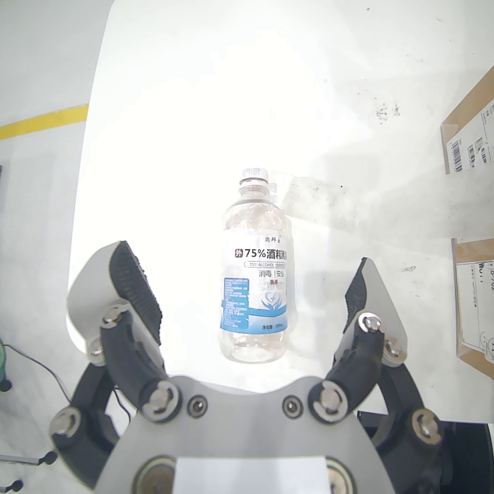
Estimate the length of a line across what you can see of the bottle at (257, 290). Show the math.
Actual span ≈ 17.7 cm
Edges: (256, 168), (258, 363)
Span in pixels = sqrt((258 - 256)^2 + (363 - 168)^2) = 195 px
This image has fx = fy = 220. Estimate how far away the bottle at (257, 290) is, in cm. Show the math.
Distance = focal length * actual span / span in pixels = 220 * 17.7 / 195 = 20.0 cm
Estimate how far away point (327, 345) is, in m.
0.23
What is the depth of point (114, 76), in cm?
31.8
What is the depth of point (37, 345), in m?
1.09
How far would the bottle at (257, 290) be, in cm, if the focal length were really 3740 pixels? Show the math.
Distance = focal length * actual span / span in pixels = 3740 * 17.7 / 195 = 339.5 cm
